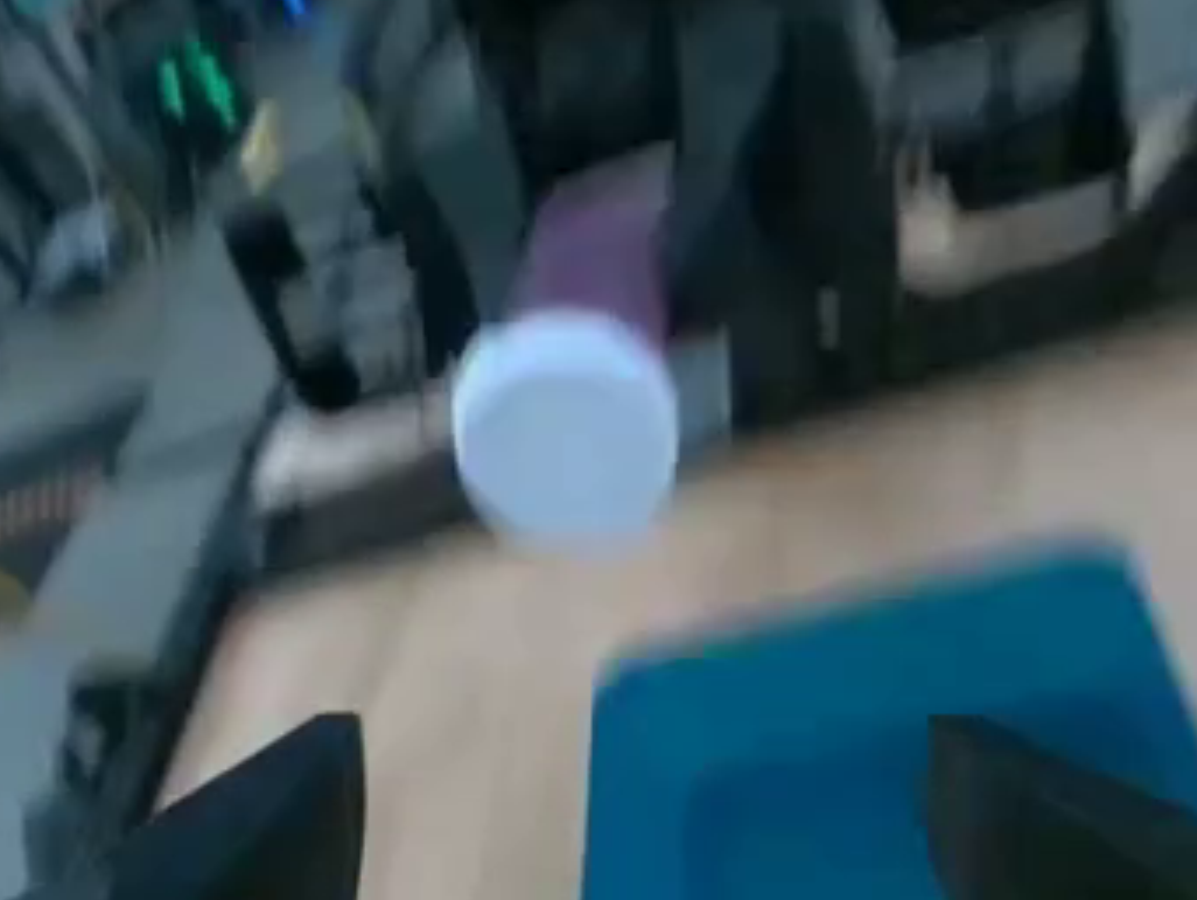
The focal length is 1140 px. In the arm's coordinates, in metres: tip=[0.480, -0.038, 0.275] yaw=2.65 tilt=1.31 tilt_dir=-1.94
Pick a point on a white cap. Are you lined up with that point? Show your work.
White cap: pixel (565, 428)
Where the gripper would land, going straight down: below the picture
Offset right in the picture ≈ 0.000 m
Offset up in the picture ≈ 0.038 m
Picture right, in the arm's axes = (cos(yaw), sin(yaw)) = (cos(2.65), sin(2.65)) = (-0.882, 0.472)
Picture up, in the arm's axes = (-sin(yaw), cos(yaw)) = (-0.472, -0.882)
Move = offset right * picture right + offset up * picture up = 0.000 * (-0.882, 0.472) + 0.038 * (-0.472, -0.882) = (-0.018, -0.034) m
Target = tip + move = (0.480, -0.038) + (-0.018, -0.034) = (0.462, -0.072) m
Length of the move = sqrt((-0.018)^2 + (-0.034)^2) = 0.038 m
Lined up (within 0.02 m)? 0.038 >= 0.02, so no
